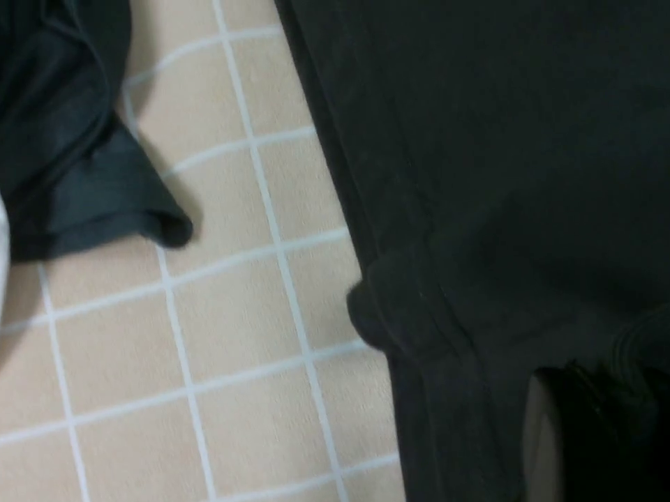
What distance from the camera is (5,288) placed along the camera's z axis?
234 millimetres

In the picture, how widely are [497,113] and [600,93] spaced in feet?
0.107

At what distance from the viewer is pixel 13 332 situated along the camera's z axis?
0.784 ft

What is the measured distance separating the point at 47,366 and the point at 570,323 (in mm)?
183

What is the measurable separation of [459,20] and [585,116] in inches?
2.11

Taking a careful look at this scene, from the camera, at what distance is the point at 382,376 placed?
0.693 ft

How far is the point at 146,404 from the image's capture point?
0.226 metres

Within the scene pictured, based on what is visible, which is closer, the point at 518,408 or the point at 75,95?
the point at 518,408

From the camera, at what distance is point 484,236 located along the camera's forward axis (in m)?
0.195

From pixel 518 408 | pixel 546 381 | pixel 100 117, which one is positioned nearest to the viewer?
pixel 546 381

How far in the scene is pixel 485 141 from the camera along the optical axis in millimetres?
207

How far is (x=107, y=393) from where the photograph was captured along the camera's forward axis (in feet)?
0.753

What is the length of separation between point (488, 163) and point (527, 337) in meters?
0.058

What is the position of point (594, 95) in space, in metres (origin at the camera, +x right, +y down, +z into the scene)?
(0.083, -0.050, 0.201)

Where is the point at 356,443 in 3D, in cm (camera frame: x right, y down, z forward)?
(0.7, 6.5, 21.1)

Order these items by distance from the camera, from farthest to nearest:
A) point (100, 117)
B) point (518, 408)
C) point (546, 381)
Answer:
1. point (100, 117)
2. point (518, 408)
3. point (546, 381)

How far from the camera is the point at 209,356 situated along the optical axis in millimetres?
223

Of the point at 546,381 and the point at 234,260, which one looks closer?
the point at 546,381

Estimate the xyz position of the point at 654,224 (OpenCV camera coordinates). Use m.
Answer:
(0.097, -0.008, 0.189)

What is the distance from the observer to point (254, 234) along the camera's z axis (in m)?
0.224

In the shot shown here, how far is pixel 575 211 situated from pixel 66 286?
0.592 feet

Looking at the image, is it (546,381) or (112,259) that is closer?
(546,381)

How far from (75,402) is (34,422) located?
1.8cm
